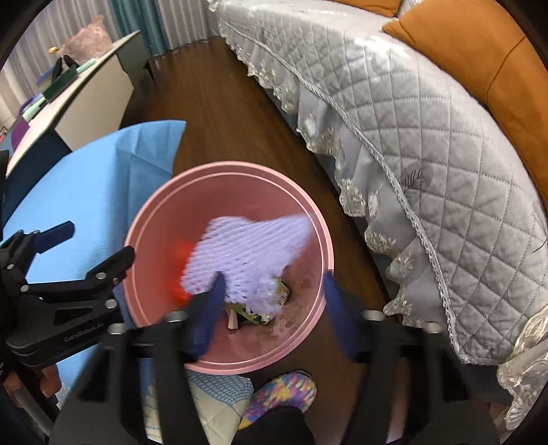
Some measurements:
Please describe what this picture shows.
A black gripper reaches over a round pink tub with a blurry pale item and other things inside, standing on a dark floor beside a bed with a quilted grey cover.
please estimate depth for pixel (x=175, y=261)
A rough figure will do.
Approx. 303mm.
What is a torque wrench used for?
Tightening bolts to a set torque
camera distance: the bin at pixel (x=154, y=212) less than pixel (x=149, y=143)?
Yes.
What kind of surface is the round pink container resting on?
A dark wood-look floor
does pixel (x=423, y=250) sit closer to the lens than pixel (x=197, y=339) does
No.
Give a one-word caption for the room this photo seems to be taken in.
Bedroom
